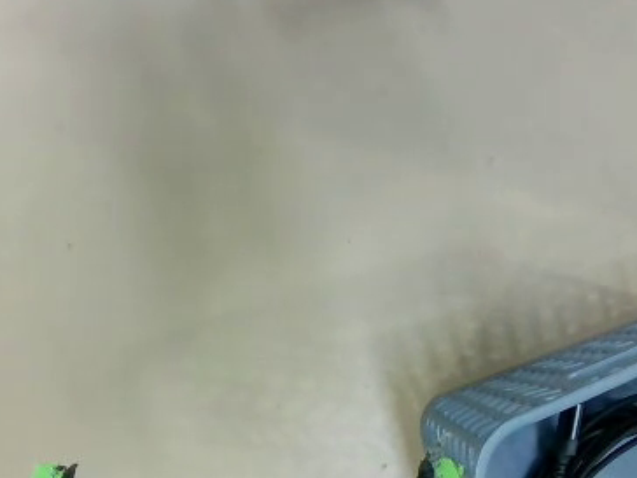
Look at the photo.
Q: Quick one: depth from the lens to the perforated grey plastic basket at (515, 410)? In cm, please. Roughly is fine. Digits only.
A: 24
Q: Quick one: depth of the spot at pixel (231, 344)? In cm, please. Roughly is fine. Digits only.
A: 34
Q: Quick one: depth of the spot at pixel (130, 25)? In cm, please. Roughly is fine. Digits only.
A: 36
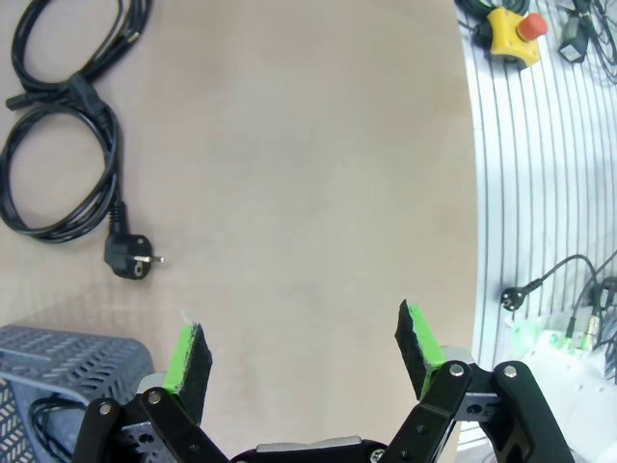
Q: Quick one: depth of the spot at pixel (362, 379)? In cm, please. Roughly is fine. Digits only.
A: 31
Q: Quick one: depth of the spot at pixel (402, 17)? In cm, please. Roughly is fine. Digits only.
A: 29
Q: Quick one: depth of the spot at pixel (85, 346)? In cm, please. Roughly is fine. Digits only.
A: 24
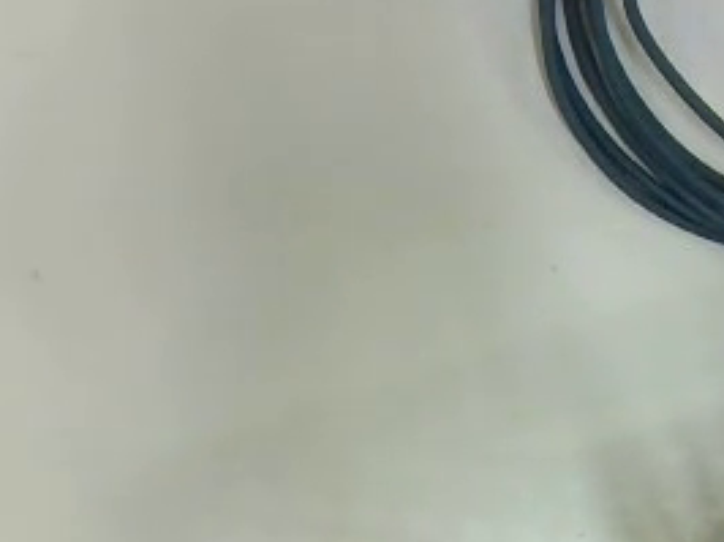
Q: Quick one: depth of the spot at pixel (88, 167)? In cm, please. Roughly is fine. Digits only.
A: 30
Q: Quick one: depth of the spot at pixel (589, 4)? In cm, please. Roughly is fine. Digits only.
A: 28
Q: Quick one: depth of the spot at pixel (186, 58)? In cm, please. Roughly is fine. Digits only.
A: 30
